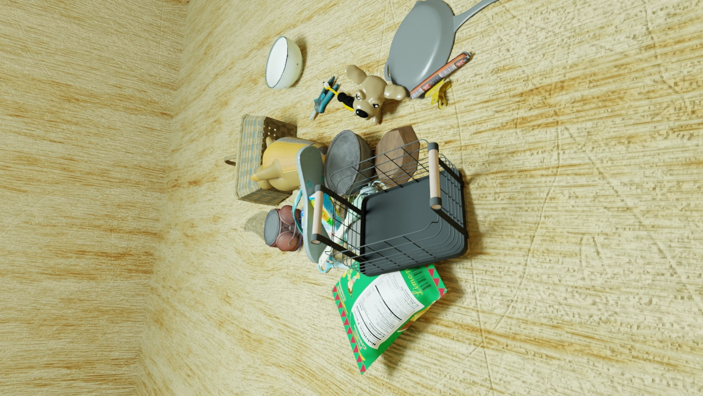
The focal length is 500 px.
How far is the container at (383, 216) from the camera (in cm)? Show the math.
Edge pixels: (309, 236), (464, 195)
Real span across the view: about 26.7 cm
Apparent span = sqrt((464 - 309)^2 + (236 - 195)^2) = 160 px
Distance from the camera = focal length * real span / apparent span = 500 * 26.7 / 160 = 83.4 cm
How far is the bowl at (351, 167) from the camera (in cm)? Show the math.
Edge pixels: (348, 130), (348, 195)
Real span across the view: about 14.2 cm
Apparent span = 195 - 130 = 65 px
Distance from the camera = focal length * real span / apparent span = 500 * 14.2 / 65 = 109.2 cm
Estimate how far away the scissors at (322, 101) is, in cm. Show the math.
Edge pixels: (335, 77), (309, 120)
Real span across the view: about 13.1 cm
Apparent span = sqrt((335 - 309)^2 + (120 - 77)^2) = 50 px
Distance from the camera = focal length * real span / apparent span = 500 * 13.1 / 50 = 131.0 cm
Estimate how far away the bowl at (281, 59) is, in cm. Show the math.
Edge pixels: (284, 36), (284, 88)
Real span across the view: about 15.4 cm
Apparent span = 88 - 36 = 52 px
Distance from the camera = focal length * real span / apparent span = 500 * 15.4 / 52 = 148.1 cm
